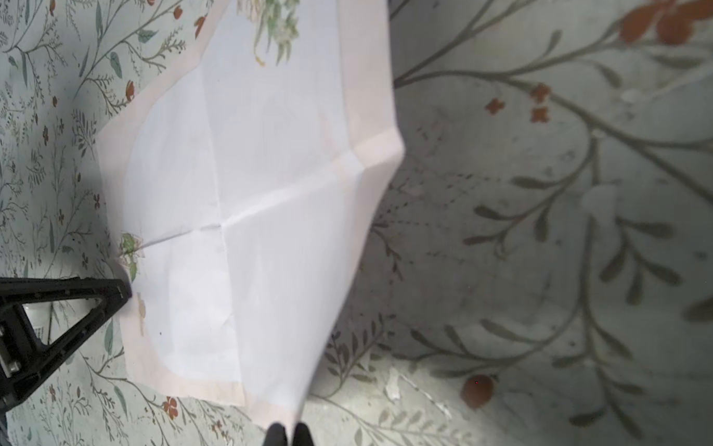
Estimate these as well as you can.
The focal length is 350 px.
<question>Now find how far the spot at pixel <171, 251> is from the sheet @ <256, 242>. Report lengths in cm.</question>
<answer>7.2 centimetres</answer>
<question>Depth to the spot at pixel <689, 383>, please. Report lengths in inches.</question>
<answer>3.4 inches</answer>
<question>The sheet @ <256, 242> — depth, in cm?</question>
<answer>14.1 centimetres</answer>
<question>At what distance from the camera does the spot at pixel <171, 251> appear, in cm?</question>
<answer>17.8 centimetres</answer>
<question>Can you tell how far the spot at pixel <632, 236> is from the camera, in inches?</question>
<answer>3.6 inches</answer>
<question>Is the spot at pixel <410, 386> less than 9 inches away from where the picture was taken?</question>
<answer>yes</answer>
